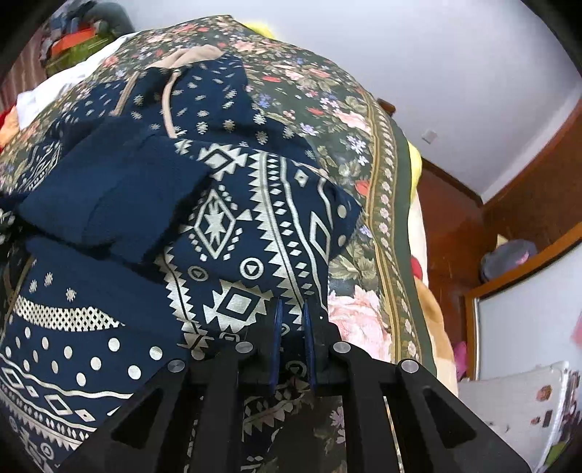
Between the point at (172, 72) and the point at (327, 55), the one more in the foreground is the point at (172, 72).
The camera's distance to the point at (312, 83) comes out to 11.6 inches.
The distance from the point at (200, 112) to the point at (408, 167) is 10.1 inches.
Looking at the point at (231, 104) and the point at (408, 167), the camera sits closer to the point at (231, 104).
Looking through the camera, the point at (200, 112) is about 6.5 inches away.
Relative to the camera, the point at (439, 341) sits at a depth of 6.6 inches.
